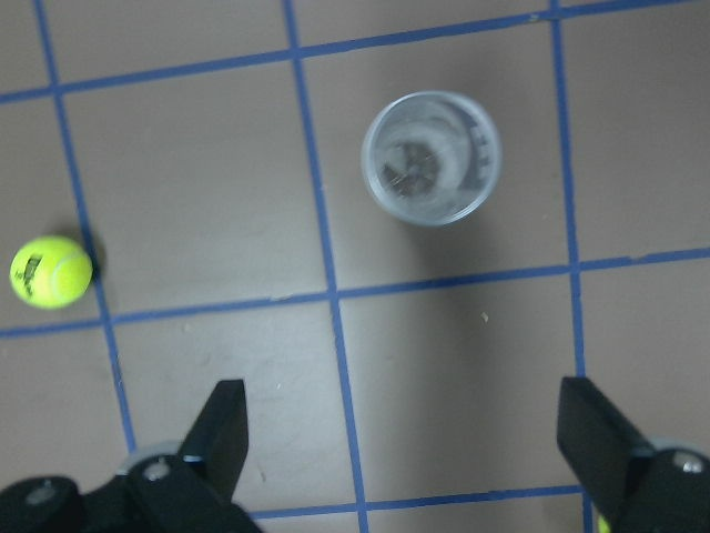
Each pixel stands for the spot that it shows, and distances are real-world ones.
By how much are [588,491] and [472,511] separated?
48.1cm

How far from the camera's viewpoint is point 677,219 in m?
0.504

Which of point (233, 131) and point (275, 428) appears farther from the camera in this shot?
point (275, 428)

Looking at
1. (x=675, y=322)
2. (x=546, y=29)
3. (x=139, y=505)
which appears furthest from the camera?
(x=675, y=322)

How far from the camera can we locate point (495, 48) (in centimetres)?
48.8

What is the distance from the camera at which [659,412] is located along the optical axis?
53.2 cm

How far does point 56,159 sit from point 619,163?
1.819 ft

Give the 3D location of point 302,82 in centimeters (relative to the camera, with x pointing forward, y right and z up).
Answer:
(49.8, -6.0, 17.5)

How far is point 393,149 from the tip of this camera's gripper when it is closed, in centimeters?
37.6

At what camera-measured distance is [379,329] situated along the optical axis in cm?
53.0

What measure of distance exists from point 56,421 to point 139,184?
273mm

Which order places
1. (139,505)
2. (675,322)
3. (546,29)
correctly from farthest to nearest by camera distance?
(675,322)
(546,29)
(139,505)

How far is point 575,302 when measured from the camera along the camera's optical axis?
0.519 meters

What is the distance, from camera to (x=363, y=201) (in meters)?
0.512

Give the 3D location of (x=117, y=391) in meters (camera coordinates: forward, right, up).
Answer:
(0.549, -0.262, -0.134)

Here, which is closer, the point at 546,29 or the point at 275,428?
the point at 546,29

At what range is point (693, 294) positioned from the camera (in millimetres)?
514

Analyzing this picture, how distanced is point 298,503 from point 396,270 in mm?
275

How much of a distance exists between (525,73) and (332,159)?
200 millimetres

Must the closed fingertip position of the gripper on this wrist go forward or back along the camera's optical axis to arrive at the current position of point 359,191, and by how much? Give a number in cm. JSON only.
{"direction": "forward", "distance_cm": 35.2}

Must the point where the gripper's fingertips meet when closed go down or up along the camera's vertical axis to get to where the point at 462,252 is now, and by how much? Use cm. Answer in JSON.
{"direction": "up", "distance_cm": 5.1}

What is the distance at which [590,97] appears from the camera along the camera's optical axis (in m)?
0.491

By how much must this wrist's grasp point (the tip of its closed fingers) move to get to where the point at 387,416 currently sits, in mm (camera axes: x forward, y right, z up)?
(383, 13, -120)

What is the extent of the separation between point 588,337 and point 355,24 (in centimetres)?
38.2

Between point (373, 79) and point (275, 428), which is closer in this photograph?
point (373, 79)

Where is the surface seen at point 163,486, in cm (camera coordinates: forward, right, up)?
(9.5, -3.7, -4.1)

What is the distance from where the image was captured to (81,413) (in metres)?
0.554
